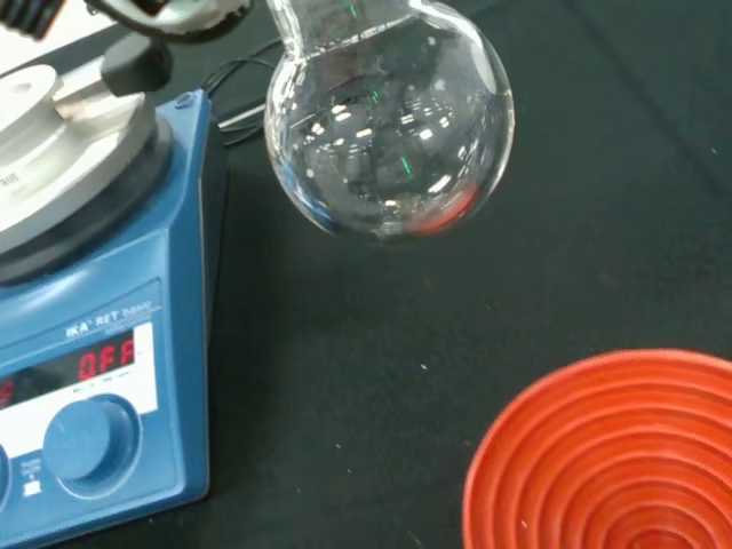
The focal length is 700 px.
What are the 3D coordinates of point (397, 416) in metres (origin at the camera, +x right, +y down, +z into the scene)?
(0.012, 0.058, 0.287)

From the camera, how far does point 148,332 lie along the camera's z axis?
304 mm

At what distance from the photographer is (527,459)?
243 millimetres

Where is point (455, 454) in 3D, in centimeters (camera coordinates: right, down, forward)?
(3.3, 6.8, 26.5)

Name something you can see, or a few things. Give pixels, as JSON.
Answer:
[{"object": "flask", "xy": [389, 126]}]

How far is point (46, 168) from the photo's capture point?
0.35 metres

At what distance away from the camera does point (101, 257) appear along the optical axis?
0.34 metres

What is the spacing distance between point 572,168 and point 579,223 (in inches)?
1.68

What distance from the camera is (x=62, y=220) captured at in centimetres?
33.3

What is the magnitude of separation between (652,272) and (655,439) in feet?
0.28

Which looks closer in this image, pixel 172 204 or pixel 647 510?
pixel 647 510

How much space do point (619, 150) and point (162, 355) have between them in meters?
0.24

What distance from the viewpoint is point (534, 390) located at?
0.847ft

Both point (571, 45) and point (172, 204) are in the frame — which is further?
point (571, 45)

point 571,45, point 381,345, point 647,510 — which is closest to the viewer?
point 647,510

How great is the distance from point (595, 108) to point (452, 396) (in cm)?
19.8

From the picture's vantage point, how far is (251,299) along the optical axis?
0.38 meters

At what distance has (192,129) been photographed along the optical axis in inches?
16.04
